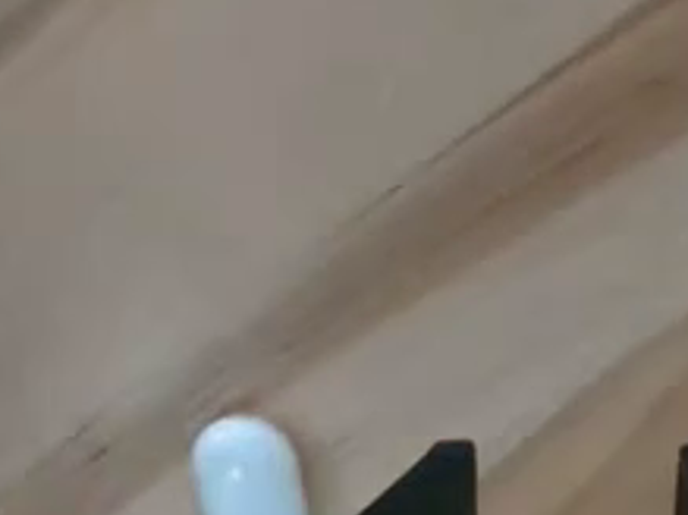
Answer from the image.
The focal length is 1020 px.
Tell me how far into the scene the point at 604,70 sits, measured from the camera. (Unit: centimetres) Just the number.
15.0
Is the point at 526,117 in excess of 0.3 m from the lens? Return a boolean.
False
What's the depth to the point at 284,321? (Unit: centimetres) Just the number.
17.2
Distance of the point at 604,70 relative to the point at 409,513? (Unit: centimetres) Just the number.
8.9
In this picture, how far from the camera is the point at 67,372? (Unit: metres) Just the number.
0.182
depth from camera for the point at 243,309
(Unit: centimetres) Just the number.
17.2
